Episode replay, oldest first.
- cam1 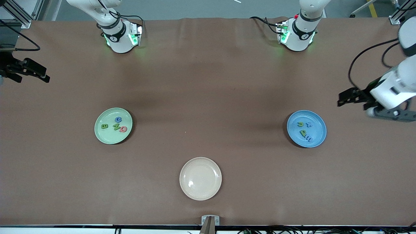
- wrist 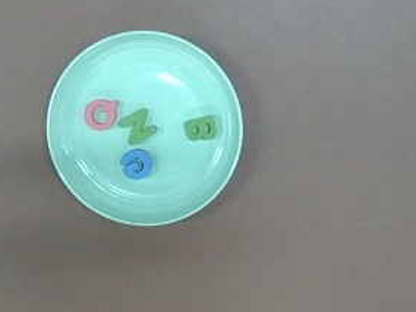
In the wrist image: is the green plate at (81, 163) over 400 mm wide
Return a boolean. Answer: false
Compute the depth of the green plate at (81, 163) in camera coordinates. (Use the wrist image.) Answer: The estimated depth of the green plate at (81, 163) from the camera is 591 mm.
